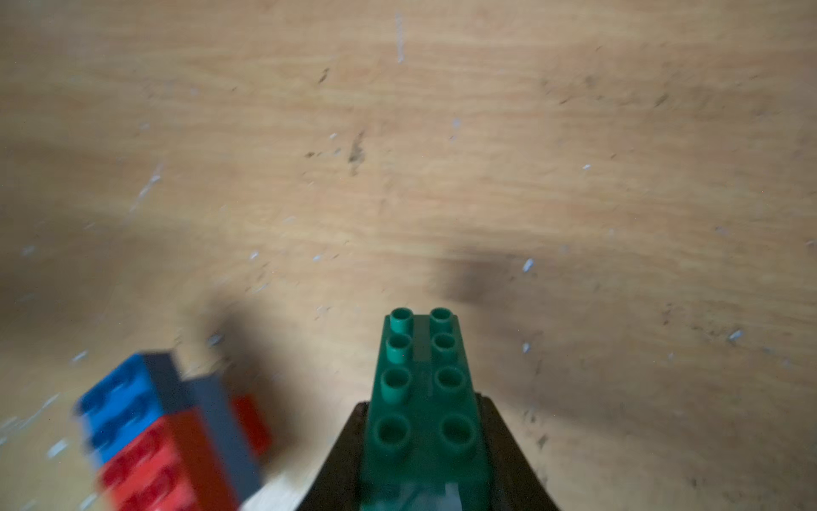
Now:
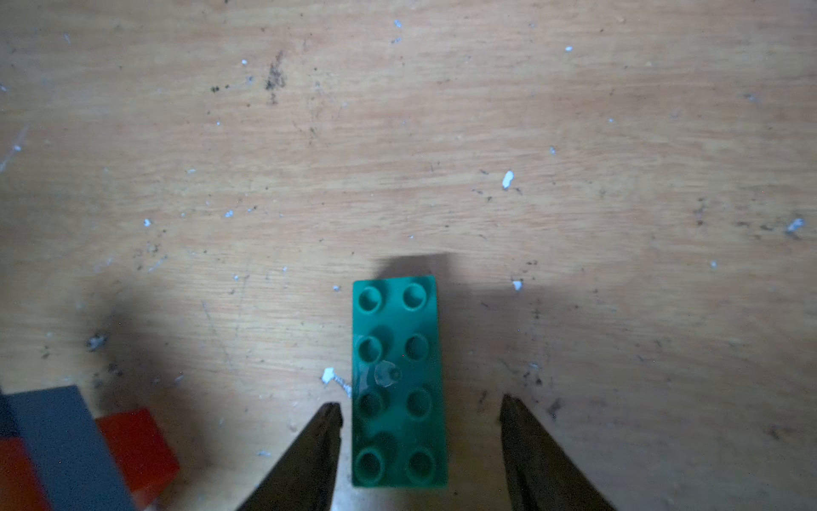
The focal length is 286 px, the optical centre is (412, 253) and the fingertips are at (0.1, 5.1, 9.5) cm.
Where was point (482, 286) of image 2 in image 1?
[500, 344]
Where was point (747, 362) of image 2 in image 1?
[684, 430]
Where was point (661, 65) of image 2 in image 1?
[655, 192]
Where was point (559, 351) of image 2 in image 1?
[550, 400]
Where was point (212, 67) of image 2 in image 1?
[308, 136]
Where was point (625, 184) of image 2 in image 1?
[614, 283]
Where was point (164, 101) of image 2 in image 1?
[269, 158]
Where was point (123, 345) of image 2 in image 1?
[234, 345]
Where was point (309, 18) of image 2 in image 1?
[386, 106]
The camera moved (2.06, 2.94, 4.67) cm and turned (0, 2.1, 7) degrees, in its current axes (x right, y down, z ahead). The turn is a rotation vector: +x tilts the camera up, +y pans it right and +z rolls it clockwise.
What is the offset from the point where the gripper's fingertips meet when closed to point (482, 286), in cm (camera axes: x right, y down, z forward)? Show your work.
In image 1: (500, 344)
Lens distortion: small, but non-square pixels can throw off triangulation
Depth ≈ 11.8 cm
Right of the camera = (x − centre x) × depth ÷ focal length = (482 − 412) × 11.8 ÷ 286 = 2.9 cm
Down from the camera = (y − centre y) × depth ÷ focal length = (286 − 253) × 11.8 ÷ 286 = 1.4 cm
From the fingertips = (right, down, depth) − fingertips = (2.9, 1.4, 11.8) − (0.1, 5.1, 9.5) = (2.8, -3.7, 2.3) cm
Would the fingertips close on that exact spot? no
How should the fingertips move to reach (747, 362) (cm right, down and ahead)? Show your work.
In image 1: (684, 430)
Lens distortion: small
With the camera's turn undone = (684, 430) rotated by (0, -2.1, -7) degrees = (683, 391)
Parallax in x = 683 − 747 = -64 px
Pixels from centre = 683 − 412 = 271 px
Depth = (focal length × move right − pixels from centre × move ahead) ÷ parallax = (286 × 2.06 − 271 × 4.67) ÷ (-64) = (589.16 − 1265.57) ÷ (-64) = -676.41 ÷ (-64) = 10.6 cm
Right of the camera ≈ 12.4 cm
Down from the camera ≈ 3.8 cm
From the fingertips = (right, down, depth) − fingertips = (12.4, 3.8, 10.6) − (0.1, 5.1, 9.5) = (12.3, -1.3, 1.1) cm
Would the fingertips close on that exact spot? no
